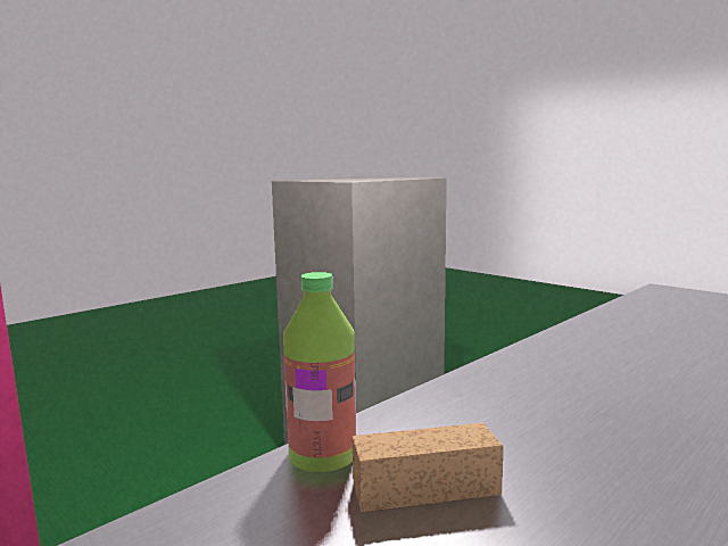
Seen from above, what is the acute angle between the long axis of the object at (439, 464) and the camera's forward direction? 80 degrees
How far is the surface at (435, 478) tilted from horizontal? 90 degrees
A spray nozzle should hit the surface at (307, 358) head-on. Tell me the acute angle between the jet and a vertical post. 90 degrees
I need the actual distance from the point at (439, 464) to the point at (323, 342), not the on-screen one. 5.8 inches
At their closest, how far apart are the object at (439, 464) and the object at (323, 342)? 1.1 inches
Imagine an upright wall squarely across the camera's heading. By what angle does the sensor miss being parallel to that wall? 11 degrees
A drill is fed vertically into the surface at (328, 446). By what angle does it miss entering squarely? 90 degrees
